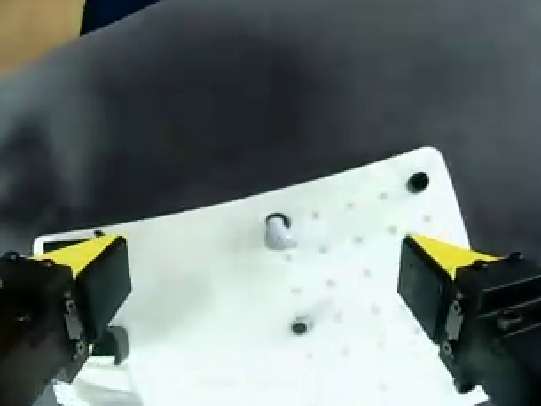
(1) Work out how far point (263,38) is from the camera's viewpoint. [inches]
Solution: 9.8 inches
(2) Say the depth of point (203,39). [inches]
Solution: 10.3 inches
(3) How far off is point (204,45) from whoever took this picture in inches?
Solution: 10.2 inches
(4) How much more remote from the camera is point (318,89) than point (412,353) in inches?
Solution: 1.7 inches
